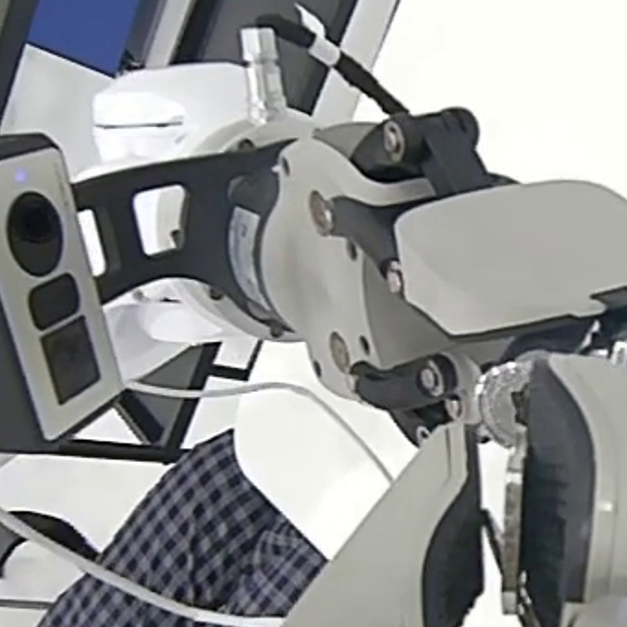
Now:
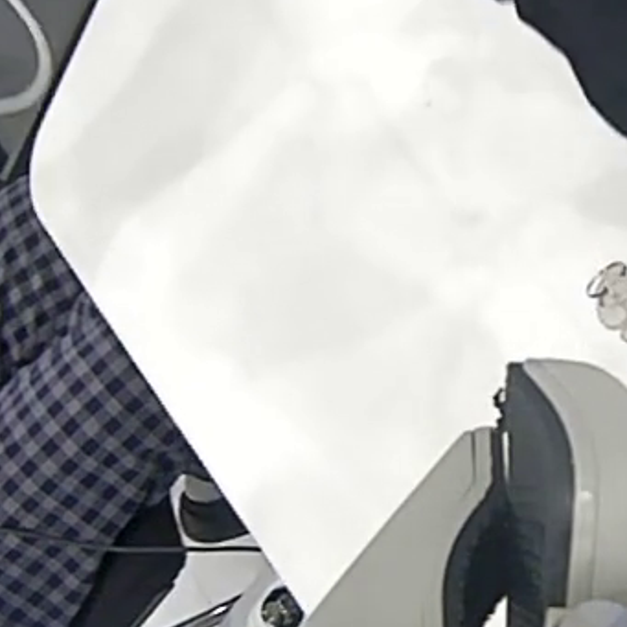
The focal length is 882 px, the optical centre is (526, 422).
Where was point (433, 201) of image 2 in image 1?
hidden
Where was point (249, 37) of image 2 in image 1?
hidden
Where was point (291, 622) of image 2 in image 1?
out of view
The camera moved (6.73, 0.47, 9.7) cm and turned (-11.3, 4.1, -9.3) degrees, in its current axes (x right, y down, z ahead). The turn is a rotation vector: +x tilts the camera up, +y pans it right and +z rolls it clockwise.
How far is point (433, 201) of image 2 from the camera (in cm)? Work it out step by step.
In image 1: hidden, so can't triangulate
Depth by eye ≈ 43.3 cm
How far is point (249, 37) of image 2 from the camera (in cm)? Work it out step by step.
In image 1: hidden, so can't triangulate
Depth by eye ≈ 51.3 cm
